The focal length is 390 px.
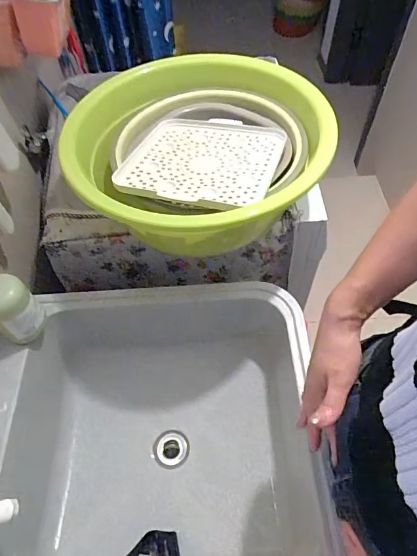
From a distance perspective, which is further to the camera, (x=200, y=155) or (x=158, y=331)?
(x=158, y=331)

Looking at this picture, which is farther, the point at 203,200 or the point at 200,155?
the point at 200,155

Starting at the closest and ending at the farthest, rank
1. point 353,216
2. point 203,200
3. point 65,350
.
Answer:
1. point 203,200
2. point 65,350
3. point 353,216

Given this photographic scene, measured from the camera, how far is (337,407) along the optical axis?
1.318 ft

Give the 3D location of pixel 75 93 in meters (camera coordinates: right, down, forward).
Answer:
(-0.341, -0.474, 1.011)

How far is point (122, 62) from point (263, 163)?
104.2 cm

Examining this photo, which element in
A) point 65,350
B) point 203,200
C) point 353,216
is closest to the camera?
point 203,200

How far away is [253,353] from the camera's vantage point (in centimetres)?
85.1

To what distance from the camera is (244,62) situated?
75.9 cm

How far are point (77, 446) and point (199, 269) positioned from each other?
1.418 ft

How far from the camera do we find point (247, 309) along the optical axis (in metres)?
0.76

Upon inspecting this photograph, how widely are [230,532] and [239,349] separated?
1.095 feet

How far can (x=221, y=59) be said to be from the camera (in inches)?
30.79

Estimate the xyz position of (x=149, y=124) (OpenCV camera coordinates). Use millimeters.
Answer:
(-118, -307, 785)

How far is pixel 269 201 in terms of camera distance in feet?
1.79

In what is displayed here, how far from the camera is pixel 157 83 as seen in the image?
0.83 meters

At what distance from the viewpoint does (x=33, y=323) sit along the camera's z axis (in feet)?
2.18

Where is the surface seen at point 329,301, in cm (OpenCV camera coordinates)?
(13.4, 2.6, 43.7)

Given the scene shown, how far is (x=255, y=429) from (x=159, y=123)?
637mm

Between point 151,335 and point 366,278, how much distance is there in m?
0.50

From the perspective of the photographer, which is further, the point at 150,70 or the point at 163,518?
the point at 150,70

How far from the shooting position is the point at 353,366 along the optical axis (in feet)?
1.35

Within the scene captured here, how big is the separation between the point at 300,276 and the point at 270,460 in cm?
45.5
